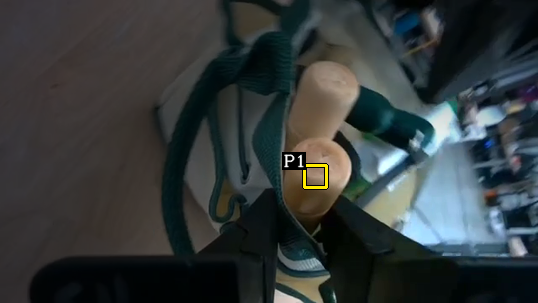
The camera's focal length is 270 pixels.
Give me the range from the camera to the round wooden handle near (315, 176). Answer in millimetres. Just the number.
75

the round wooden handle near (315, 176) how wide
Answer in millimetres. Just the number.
18

